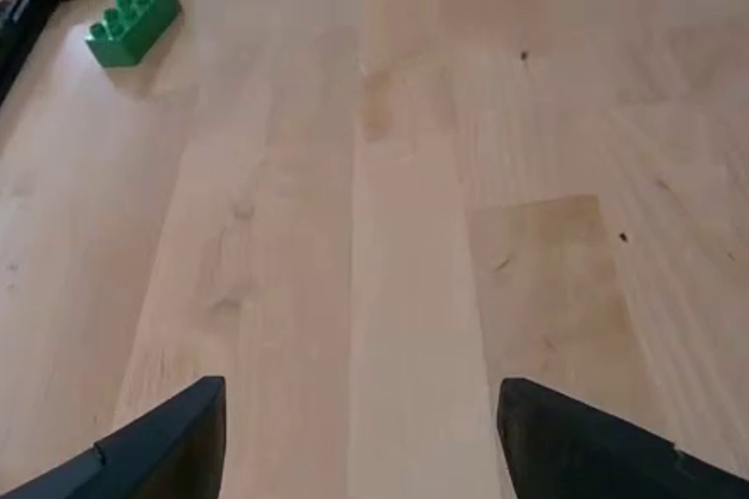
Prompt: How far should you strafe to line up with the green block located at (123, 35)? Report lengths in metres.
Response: left: 0.131 m

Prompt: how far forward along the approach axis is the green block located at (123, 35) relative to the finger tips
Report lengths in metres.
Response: 0.292 m

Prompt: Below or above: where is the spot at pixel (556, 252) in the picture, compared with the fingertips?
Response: above

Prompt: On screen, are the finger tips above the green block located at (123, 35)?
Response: no

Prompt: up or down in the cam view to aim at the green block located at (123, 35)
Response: up

